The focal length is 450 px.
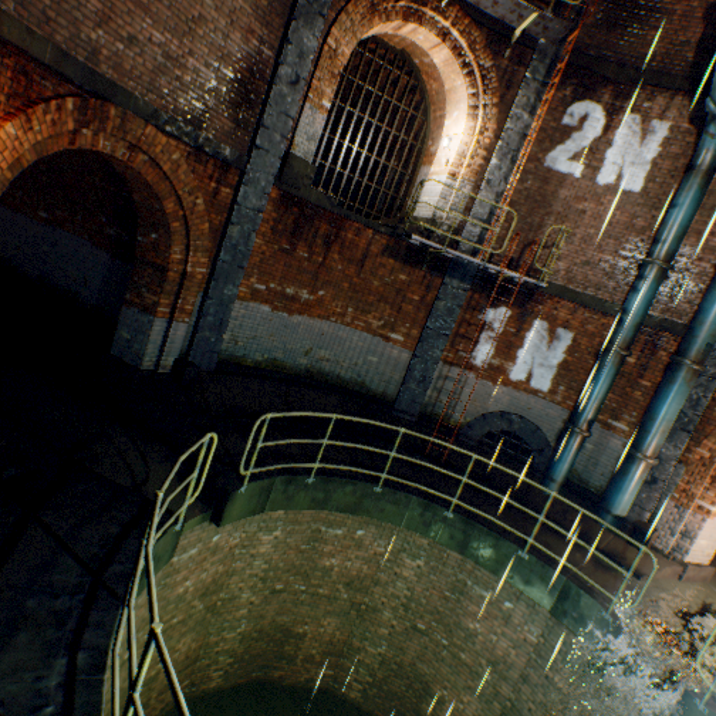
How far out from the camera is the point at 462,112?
10.7 m

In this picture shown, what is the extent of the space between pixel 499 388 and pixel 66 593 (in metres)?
10.0

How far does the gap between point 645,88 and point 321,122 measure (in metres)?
7.36

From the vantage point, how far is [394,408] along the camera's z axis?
12.0 metres

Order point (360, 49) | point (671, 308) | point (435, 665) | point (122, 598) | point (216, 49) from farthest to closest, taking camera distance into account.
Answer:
point (360, 49) → point (671, 308) → point (435, 665) → point (216, 49) → point (122, 598)

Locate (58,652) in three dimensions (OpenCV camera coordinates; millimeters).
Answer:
(-2423, 2374, 3639)

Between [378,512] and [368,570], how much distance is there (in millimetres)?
1566

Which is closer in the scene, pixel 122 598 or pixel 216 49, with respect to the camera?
pixel 122 598

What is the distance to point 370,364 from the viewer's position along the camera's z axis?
11.8 metres

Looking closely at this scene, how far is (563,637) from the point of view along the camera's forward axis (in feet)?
27.2

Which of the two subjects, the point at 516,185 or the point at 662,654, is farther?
the point at 516,185

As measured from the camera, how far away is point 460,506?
9246 mm

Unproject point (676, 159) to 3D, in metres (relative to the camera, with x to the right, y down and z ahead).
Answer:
(7.00, -4.39, 10.24)

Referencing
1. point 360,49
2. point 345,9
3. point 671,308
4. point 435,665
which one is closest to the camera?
point 345,9

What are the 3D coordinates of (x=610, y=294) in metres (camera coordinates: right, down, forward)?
(5.84, -1.50, 10.86)

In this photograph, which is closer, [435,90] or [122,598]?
[122,598]

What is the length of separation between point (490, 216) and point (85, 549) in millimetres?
10261

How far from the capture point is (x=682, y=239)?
403 inches

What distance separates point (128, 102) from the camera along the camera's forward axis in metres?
6.38

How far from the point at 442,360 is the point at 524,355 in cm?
200

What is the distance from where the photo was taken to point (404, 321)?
1163 cm

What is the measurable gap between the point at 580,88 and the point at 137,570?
12.6 m

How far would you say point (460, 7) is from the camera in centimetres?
979
